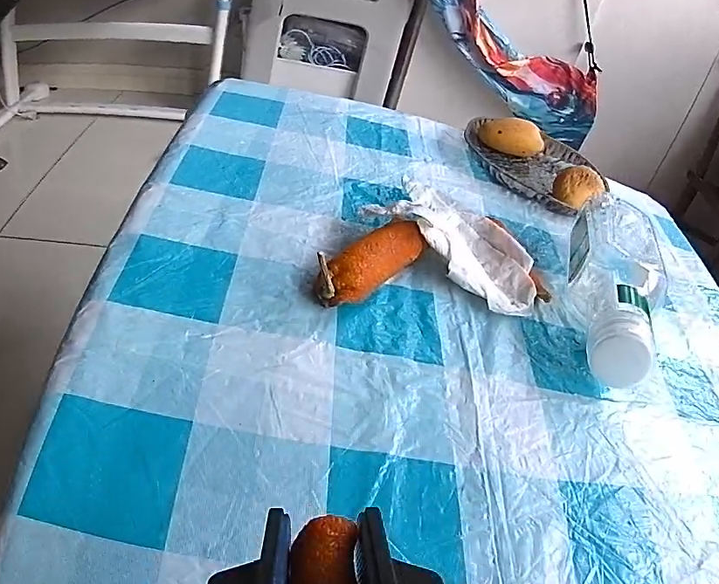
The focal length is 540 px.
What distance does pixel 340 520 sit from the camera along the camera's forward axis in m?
0.118

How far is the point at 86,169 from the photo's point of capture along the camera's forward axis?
42.49 inches

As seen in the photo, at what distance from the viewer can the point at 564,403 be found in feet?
0.867

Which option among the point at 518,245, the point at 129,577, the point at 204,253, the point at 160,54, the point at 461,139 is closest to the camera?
the point at 129,577

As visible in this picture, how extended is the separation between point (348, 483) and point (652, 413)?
0.647ft

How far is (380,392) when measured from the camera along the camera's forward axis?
0.235 metres

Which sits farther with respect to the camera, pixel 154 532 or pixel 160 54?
pixel 160 54

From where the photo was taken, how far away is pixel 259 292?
264mm

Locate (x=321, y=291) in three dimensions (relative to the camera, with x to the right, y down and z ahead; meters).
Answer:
(-0.019, -0.001, 0.270)

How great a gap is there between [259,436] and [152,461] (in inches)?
1.71

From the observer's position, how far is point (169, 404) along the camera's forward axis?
0.658ft

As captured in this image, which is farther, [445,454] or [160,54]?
[160,54]

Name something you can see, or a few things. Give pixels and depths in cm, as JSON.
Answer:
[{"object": "checked desk", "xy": [231, 417], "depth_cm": 20.4}, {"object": "checked table", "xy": [494, 434], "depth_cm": 23.5}]

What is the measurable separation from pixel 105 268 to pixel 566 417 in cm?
24.5

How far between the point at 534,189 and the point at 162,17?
1.243 metres

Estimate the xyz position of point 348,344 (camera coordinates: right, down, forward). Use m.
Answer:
(-0.005, 0.025, 0.253)

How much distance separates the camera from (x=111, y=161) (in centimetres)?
112.1

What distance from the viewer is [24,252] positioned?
2.771 ft
